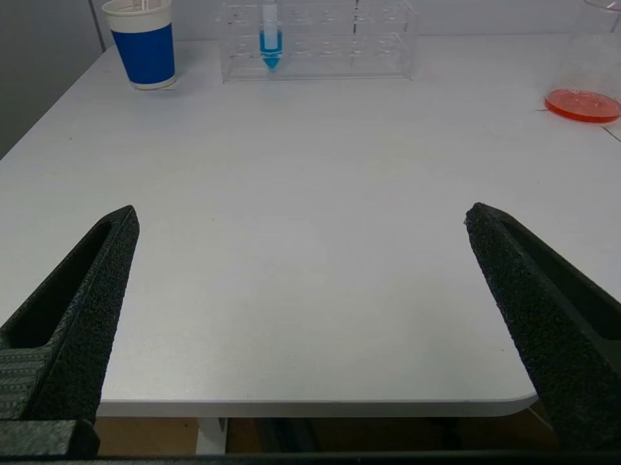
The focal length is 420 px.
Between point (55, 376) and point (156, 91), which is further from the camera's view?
point (156, 91)

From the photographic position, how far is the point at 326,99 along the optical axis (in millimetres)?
485

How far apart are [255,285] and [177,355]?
0.066m

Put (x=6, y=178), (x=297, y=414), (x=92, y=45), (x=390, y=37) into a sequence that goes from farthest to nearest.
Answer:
1. (x=92, y=45)
2. (x=390, y=37)
3. (x=6, y=178)
4. (x=297, y=414)

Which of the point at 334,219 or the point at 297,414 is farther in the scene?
the point at 334,219

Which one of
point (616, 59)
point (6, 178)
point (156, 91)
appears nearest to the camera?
point (6, 178)

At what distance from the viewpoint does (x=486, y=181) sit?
363mm

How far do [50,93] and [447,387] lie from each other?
867 millimetres

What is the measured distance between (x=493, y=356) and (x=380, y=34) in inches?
20.30

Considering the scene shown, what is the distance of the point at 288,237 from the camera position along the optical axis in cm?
30.6

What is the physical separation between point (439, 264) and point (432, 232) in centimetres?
3.3

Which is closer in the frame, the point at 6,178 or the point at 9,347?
the point at 9,347

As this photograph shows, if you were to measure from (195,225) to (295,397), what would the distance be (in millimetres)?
156

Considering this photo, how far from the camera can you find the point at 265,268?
28.3 cm

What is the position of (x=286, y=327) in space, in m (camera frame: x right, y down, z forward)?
(-0.015, 0.056, 0.247)

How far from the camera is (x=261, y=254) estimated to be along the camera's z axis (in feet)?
0.959

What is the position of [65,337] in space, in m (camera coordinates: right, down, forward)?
(-0.046, 0.020, 0.074)

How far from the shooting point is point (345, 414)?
218mm

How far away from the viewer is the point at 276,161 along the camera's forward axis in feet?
1.259

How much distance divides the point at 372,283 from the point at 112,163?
268mm

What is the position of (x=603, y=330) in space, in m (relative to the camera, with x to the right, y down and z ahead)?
(0.056, 0.019, 0.085)

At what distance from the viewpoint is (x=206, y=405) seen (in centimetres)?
21.2

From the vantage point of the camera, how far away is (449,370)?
0.230 m
